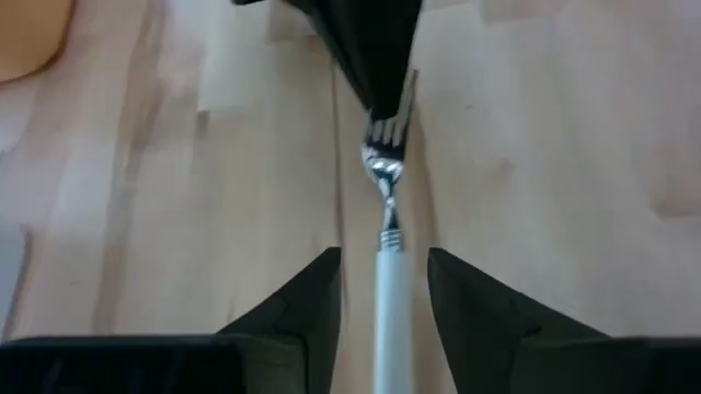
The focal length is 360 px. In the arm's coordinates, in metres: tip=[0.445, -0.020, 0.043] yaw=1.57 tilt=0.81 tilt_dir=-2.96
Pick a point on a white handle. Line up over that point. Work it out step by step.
White handle: pixel (392, 293)
Where the gripper would land: (398, 287)
Gap right in the picture ≈ -0.003 m
Gap up in the picture ≈ -0.003 m
Picture right, in the arm's axes = (cos(yaw), sin(yaw)) = (cos(1.57), sin(1.57)) = (0.001, 1.000)
Picture up, in the arm's axes = (-sin(yaw), cos(yaw)) = (-1.000, 0.001)
Move = gap right × picture right + gap up × picture up = -0.003 × (0.001, 1.000) + (-0.003) × (-1.000, 0.001) = (0.003, -0.003) m
New position = tip + move = (0.445, -0.020) + (0.003, -0.003) = (0.448, -0.023) m
Distance to move = √(0.003² + (-0.003)²) = 0.004 m
Lined up already (within 0.02 m)? 0.004 < 0.02, so yes
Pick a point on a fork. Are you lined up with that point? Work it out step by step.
Fork: pixel (383, 148)
Where the gripper would land: (398, 287)
Gap right in the picture ≈ -0.003 m
Gap up in the picture ≈ 0.064 m
Picture right, in the arm's axes = (cos(yaw), sin(yaw)) = (cos(1.57), sin(1.57)) = (0.001, 1.000)
Picture up, in the arm's axes = (-sin(yaw), cos(yaw)) = (-1.000, 0.001)
Move = gap right × picture right + gap up × picture up = -0.003 × (0.001, 1.000) + 0.064 × (-1.000, 0.001) = (-0.064, -0.003) m
New position = tip + move = (0.445, -0.020) + (-0.064, -0.003) = (0.381, -0.023) m
Distance to move = √((-0.064)² + (-0.003)²) = 0.064 m
Lined up (within 0.02 m)? 0.064 ≥ 0.02, so no
